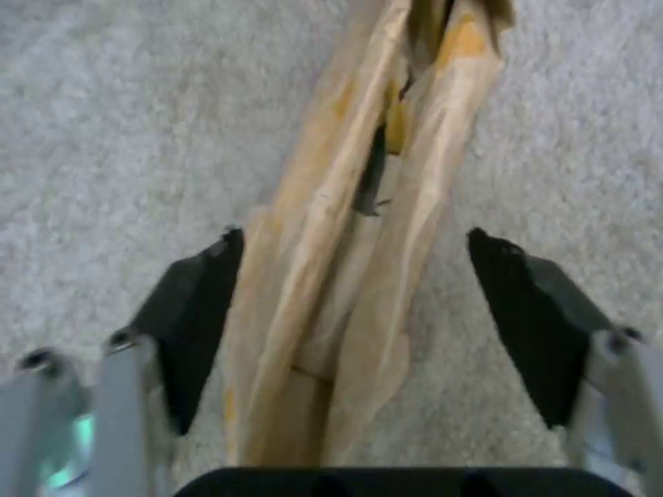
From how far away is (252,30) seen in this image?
0.179 metres

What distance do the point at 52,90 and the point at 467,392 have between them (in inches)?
9.42

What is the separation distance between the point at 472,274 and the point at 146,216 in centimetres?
16.0

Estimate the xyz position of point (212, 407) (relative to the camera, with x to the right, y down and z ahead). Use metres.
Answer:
(-0.055, 0.054, 0.153)

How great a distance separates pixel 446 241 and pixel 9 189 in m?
0.220

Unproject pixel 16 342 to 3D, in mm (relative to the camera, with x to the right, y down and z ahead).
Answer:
(-150, 33, 159)

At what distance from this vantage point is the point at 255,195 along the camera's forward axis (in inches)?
6.51

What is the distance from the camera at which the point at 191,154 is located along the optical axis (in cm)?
17.0

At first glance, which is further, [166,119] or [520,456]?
[166,119]

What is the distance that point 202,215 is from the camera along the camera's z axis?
16.5 cm

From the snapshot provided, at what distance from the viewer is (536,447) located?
145 millimetres

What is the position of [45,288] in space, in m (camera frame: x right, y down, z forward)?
(-0.140, 0.014, 0.162)

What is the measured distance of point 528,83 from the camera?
0.559 ft

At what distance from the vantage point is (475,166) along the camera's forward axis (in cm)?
16.5

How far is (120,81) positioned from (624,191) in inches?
10.18

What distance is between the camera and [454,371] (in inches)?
5.95

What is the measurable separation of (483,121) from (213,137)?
13.7 cm

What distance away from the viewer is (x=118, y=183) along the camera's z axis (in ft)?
0.554

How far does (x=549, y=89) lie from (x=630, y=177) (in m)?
0.049
